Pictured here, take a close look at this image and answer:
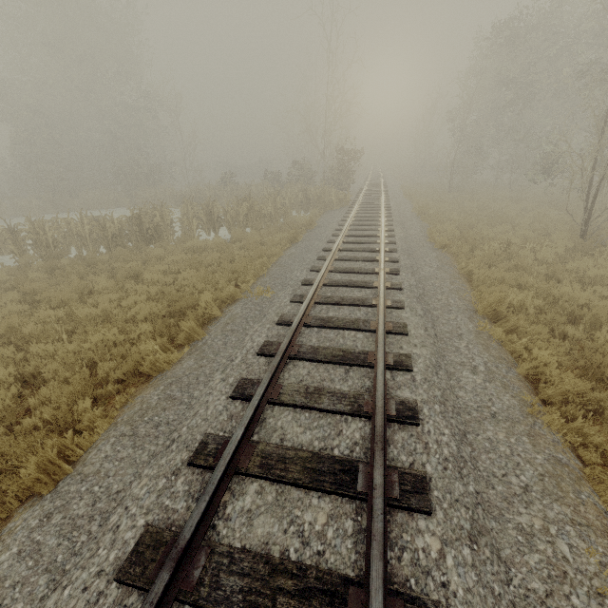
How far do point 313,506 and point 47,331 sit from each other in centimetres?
687

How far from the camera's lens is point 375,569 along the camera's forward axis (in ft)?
7.36

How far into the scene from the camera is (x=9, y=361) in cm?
586

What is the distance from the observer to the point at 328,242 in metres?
11.4

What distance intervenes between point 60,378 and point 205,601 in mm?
5022

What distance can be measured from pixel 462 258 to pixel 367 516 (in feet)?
32.1

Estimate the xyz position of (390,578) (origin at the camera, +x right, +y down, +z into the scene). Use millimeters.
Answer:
(679, 2141, 2375)

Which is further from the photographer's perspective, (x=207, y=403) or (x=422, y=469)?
(x=207, y=403)

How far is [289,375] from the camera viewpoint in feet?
15.2

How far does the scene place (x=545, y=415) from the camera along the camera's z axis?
396 cm

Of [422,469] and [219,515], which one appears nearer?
[219,515]

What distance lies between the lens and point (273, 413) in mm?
3955

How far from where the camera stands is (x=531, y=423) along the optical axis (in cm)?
389

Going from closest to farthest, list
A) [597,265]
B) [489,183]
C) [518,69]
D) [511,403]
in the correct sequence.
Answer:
[511,403], [597,265], [518,69], [489,183]

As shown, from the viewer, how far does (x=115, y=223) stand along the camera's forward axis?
13039mm

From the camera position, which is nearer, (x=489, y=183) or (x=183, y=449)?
(x=183, y=449)

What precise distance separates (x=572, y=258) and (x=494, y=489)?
10.0 meters

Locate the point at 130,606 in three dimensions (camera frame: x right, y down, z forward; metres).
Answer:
(-1.31, 2.28, 2.29)

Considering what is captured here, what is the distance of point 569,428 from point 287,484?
3.83m

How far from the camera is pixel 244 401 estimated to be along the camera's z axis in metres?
4.18

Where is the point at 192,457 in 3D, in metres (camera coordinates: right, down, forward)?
(-1.23, 1.70, 3.36)

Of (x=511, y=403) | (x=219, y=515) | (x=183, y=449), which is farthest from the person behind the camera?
(x=511, y=403)
